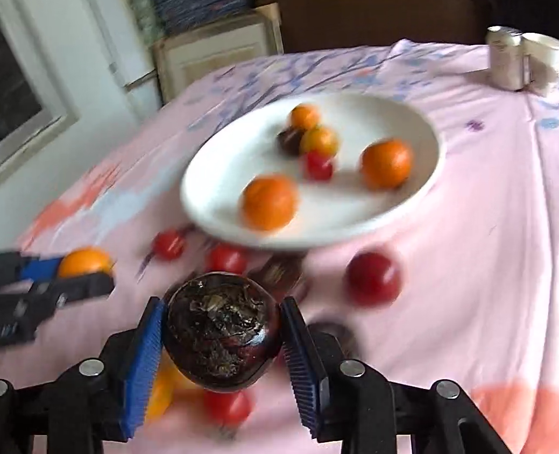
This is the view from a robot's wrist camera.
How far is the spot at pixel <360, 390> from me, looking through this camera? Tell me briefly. Looking through the camera, the spot at pixel <360, 390> is about 6.9 centimetres away.
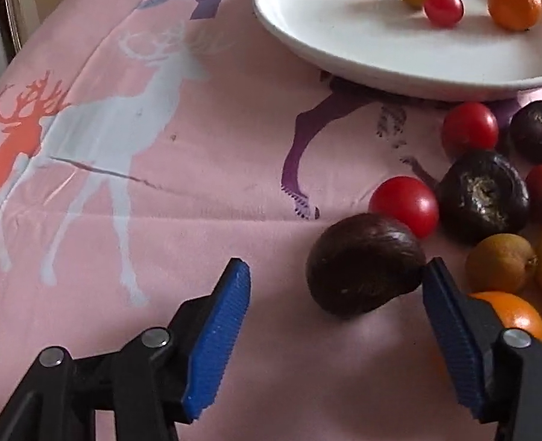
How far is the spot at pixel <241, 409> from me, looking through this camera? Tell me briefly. Looking through the camera, the spot at pixel <241, 409> is about 12.1 centimetres away.
